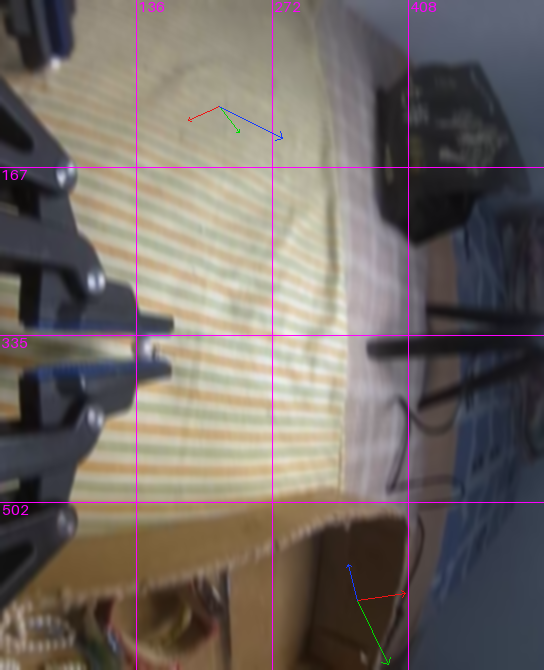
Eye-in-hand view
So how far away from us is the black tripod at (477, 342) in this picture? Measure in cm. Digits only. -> 24.1
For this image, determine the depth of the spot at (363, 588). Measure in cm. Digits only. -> 17.7
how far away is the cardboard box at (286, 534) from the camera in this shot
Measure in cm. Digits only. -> 11.2
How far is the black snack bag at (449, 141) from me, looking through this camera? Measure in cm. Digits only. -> 26.9
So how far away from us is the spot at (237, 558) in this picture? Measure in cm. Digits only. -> 9.6
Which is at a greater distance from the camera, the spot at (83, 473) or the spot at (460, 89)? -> spot at (460, 89)
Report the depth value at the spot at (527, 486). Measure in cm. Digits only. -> 106.5
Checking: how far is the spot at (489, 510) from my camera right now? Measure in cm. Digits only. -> 67.8
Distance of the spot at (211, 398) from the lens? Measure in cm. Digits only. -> 16.6
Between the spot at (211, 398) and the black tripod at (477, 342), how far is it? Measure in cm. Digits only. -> 20.9
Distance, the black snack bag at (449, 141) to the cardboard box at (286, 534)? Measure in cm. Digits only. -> 35.1
